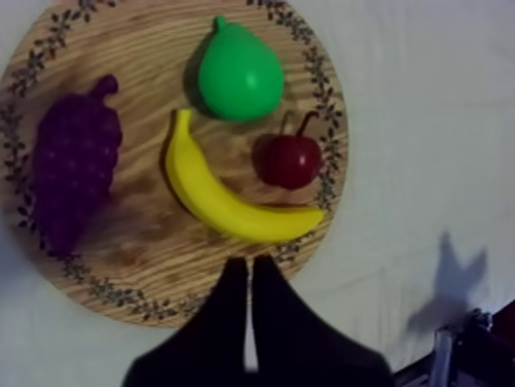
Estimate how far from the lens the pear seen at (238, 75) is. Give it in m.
0.300 m

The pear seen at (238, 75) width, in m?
0.072 m

